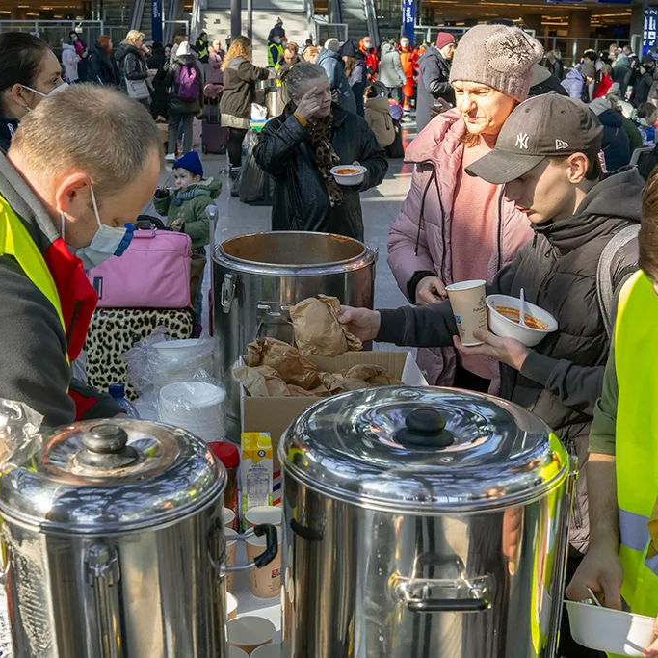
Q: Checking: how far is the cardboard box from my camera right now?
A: 8.7 ft
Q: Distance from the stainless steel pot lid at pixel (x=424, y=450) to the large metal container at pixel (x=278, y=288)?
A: 4.2 ft
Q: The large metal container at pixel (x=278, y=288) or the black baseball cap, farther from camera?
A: the large metal container
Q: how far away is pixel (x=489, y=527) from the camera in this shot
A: 6.0 ft
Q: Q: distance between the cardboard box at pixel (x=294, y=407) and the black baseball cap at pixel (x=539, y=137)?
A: 2.2 ft
